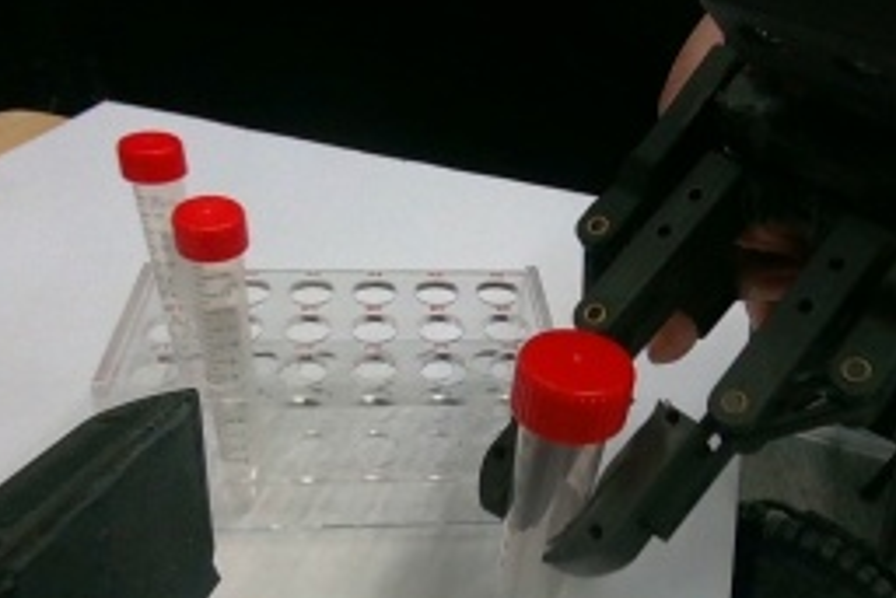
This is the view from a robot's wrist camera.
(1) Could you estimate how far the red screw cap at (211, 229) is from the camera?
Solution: ~21 cm
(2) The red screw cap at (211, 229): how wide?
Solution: ~2 cm
